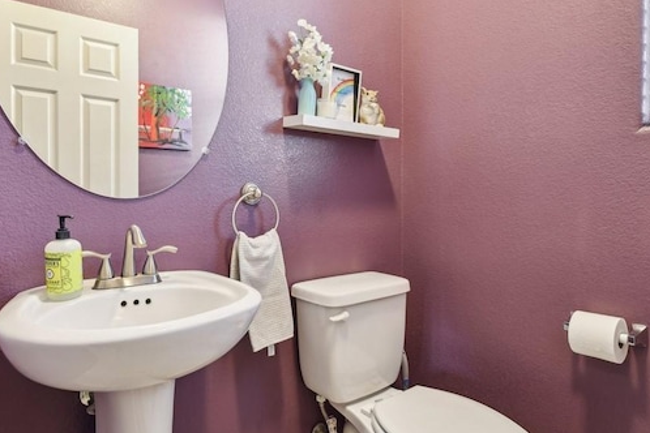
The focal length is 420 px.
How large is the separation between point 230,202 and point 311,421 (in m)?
0.84

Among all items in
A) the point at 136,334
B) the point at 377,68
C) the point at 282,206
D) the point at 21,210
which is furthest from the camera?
the point at 377,68

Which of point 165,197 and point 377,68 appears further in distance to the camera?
point 377,68

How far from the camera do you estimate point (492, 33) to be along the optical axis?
146 cm

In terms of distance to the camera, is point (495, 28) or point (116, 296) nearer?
point (116, 296)

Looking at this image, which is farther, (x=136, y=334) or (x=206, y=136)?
(x=206, y=136)

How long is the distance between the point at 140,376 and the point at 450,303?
119 cm

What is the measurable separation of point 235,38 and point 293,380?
3.73ft

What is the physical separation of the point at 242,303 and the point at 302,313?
0.58 m

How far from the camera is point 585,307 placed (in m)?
1.28

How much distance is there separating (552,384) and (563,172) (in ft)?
2.14

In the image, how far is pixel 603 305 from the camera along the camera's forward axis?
4.07 ft

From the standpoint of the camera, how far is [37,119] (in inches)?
37.1

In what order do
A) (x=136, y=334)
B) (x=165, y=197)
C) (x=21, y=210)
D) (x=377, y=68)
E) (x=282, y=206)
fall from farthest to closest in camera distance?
(x=377, y=68) → (x=282, y=206) → (x=165, y=197) → (x=21, y=210) → (x=136, y=334)

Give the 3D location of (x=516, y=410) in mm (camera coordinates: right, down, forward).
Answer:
(627, 638, 1434)

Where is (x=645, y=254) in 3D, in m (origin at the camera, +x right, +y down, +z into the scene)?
(0.85, 0.10, 1.17)

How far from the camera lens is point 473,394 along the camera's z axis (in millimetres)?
1548

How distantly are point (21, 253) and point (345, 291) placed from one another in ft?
2.87

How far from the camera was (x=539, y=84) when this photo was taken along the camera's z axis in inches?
53.1

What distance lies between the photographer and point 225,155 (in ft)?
4.07

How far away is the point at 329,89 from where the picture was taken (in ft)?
4.58

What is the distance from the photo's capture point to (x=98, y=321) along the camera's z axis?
0.93m

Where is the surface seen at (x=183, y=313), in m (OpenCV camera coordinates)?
(-0.35, 0.24, 1.02)
